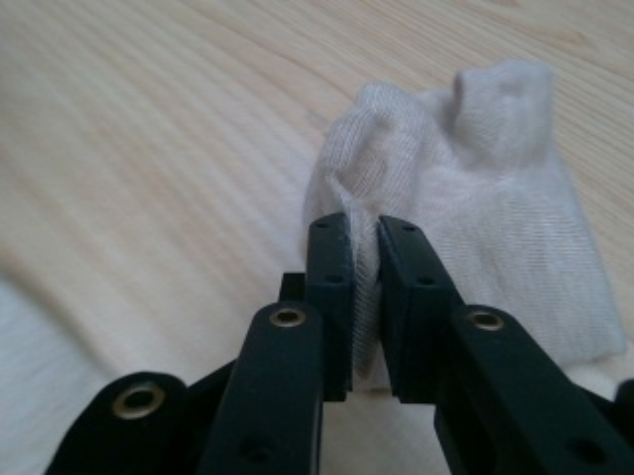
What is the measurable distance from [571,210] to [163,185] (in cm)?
11.5

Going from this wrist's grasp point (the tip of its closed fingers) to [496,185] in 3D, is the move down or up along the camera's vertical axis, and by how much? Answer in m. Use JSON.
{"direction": "up", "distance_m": 0.018}

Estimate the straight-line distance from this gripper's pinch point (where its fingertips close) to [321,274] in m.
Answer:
0.040

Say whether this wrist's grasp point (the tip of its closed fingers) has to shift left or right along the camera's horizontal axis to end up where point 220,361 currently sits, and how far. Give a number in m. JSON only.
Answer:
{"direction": "left", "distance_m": 0.036}

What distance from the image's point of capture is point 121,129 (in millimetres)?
149

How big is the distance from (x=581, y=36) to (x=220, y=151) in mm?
158

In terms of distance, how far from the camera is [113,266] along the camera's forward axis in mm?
125

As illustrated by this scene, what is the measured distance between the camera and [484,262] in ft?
0.300

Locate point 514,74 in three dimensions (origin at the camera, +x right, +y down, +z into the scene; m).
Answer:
(0.046, -0.038, 0.099)

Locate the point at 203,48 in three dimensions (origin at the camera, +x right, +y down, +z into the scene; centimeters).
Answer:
(-4.5, -7.5, 17.0)

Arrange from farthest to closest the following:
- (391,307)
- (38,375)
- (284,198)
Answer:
(284,198) → (38,375) → (391,307)

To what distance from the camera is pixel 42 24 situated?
0.175 metres

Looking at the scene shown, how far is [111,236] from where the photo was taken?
129 mm

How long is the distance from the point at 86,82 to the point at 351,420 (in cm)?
14.9

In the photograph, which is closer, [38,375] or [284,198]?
[38,375]

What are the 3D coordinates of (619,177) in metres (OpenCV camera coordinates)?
(0.103, -0.021, 0.143)

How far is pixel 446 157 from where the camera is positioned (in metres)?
0.099

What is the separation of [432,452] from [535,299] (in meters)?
0.044

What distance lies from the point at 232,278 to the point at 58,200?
62mm

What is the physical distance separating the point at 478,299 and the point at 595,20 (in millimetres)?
167

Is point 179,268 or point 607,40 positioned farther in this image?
point 607,40

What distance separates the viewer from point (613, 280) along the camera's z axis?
12.4cm

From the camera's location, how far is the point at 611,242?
0.131m

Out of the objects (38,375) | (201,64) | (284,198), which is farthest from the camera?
(201,64)

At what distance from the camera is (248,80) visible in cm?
16.2

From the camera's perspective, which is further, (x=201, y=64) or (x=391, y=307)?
(x=201, y=64)

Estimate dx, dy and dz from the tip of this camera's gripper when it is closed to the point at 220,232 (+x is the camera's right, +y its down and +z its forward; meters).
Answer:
(-0.040, -0.008, 0.018)
